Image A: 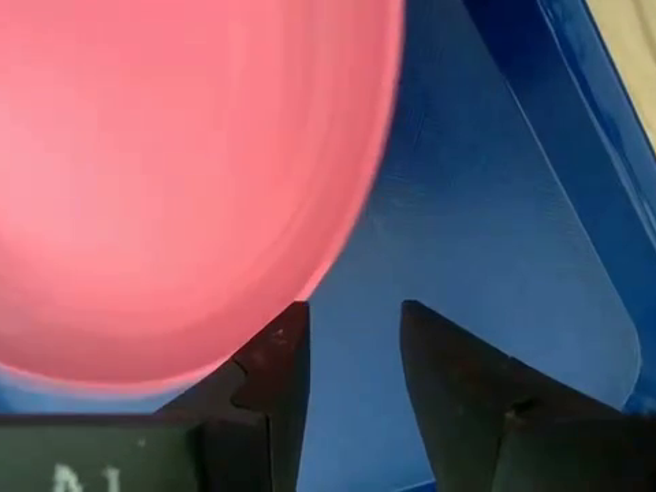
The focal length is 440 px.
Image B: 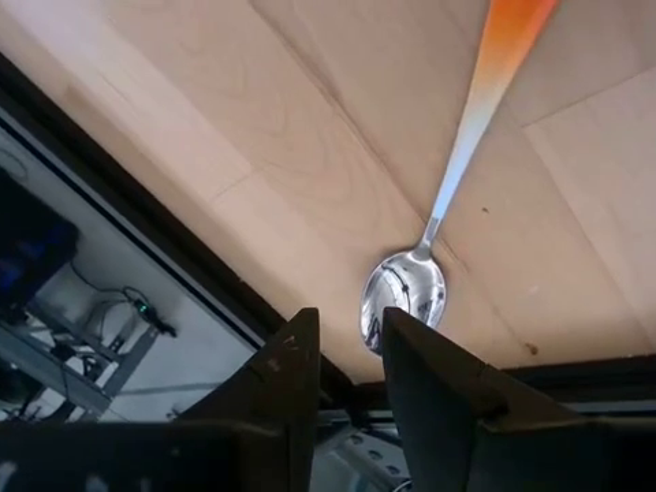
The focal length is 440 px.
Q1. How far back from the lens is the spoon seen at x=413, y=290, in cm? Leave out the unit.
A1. 16.7

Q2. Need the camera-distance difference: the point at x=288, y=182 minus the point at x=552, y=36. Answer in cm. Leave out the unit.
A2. 6.3

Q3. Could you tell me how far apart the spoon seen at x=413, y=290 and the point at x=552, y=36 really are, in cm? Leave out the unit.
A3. 9.4

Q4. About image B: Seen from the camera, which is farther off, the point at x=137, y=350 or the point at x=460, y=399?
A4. point at x=137, y=350

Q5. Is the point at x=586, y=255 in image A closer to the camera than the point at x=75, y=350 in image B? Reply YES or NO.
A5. YES

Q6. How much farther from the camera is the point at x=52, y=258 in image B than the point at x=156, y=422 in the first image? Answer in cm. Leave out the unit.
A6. 181.4

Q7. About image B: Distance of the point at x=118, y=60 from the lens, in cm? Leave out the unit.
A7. 15.6

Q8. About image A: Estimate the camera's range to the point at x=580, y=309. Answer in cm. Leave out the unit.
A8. 15.1

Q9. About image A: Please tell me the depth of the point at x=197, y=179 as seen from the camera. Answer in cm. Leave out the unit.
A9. 15.0

